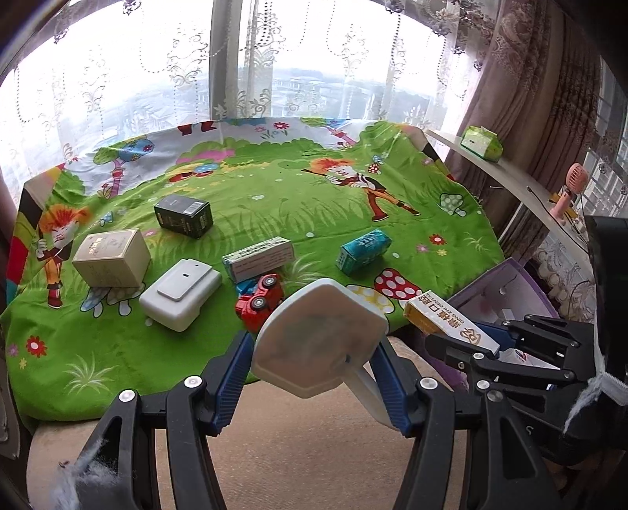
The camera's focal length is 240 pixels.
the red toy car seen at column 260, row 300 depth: 20.9 centimeters
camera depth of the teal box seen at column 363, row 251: 27.5 centimeters
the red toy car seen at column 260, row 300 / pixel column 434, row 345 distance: 14.6 centimeters
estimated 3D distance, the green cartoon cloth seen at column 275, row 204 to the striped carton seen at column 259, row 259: 15.4 centimeters
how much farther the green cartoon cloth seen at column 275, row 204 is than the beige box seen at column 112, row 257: 17.1 centimeters
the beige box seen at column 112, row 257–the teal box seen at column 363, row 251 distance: 28.8 centimeters
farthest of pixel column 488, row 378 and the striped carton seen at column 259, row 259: the striped carton seen at column 259, row 259
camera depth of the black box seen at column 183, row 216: 27.8 centimeters
